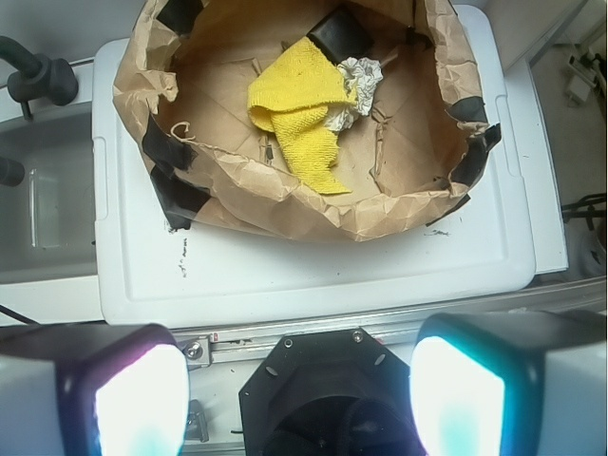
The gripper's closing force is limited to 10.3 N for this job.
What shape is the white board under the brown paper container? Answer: It is a rectangle with rounded corners.
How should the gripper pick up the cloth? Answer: Pinch a raised fold and lift gently.
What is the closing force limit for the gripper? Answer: The closing force limit is 10.3 N.
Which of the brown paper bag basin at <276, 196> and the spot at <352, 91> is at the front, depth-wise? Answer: the brown paper bag basin
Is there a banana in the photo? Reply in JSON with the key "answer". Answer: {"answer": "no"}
